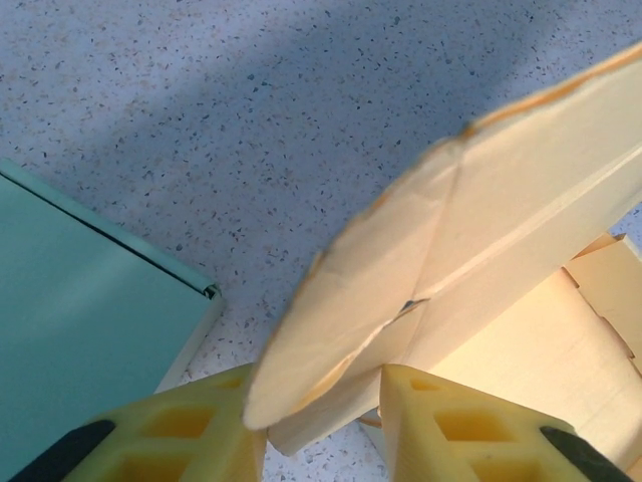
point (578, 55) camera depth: 10.8 in
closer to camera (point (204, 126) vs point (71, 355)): Point (71, 355)
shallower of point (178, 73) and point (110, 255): Point (110, 255)
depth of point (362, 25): 10.0 in
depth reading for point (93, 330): 5.6 in
